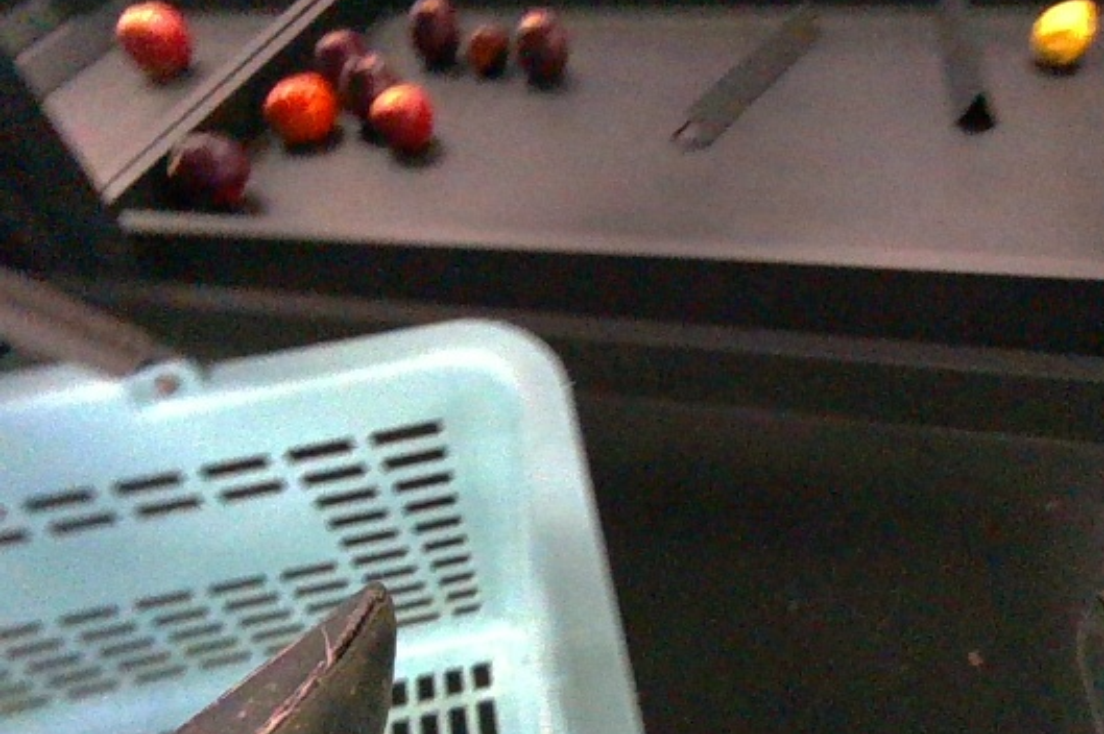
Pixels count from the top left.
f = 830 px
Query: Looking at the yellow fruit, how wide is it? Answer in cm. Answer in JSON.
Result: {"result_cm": 7.6}
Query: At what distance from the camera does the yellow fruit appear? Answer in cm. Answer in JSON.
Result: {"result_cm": 102.0}
